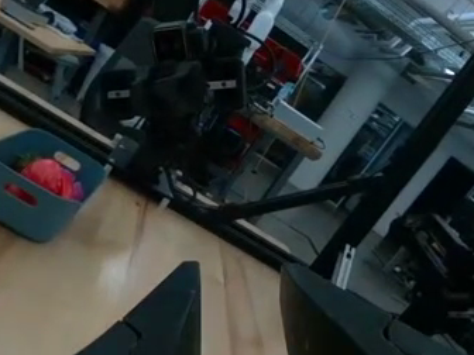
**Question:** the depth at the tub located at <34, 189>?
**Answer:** Somewhere near 420 millimetres.

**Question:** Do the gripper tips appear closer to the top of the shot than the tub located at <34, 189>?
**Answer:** No.

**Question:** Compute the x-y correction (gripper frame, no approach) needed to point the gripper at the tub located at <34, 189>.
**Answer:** Move 163 millimetres left and 72 millimetres down.

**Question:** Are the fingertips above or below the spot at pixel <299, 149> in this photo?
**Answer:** The fingertips appear below the spot at pixel <299, 149> in the photo.

